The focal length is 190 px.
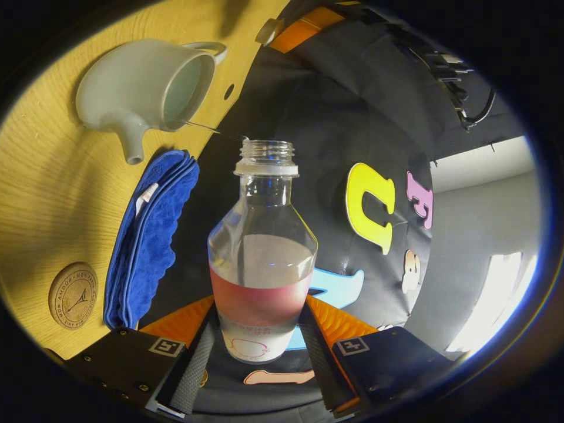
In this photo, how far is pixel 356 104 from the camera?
0.558 m

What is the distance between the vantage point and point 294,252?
0.265 feet

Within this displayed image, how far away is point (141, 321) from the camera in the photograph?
11.41 inches

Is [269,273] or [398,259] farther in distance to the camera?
[398,259]

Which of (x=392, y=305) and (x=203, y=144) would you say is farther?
(x=392, y=305)

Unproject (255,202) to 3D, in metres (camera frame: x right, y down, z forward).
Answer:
(-0.012, -0.005, 0.086)

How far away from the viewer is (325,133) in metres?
0.549

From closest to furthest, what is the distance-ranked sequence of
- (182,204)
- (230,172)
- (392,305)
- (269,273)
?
(269,273)
(182,204)
(230,172)
(392,305)

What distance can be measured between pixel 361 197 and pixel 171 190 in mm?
560

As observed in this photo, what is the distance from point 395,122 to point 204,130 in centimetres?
79.0

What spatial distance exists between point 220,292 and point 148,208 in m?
0.175

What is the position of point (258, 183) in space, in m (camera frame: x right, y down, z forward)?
(-0.011, -0.014, 0.084)

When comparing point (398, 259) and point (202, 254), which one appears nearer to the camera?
point (202, 254)

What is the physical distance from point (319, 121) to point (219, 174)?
0.370 m

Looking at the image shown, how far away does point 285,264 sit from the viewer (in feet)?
0.254

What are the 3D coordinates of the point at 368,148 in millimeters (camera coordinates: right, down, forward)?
(330, -268, 623)

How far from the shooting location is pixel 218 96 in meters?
0.310

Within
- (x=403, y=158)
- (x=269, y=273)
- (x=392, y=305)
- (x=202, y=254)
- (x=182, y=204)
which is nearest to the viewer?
(x=269, y=273)

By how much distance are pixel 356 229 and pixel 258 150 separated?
0.547 meters

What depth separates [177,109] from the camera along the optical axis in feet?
0.299

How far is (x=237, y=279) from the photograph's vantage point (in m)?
0.077

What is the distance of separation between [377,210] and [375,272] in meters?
0.254

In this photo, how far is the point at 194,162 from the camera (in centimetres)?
25.7
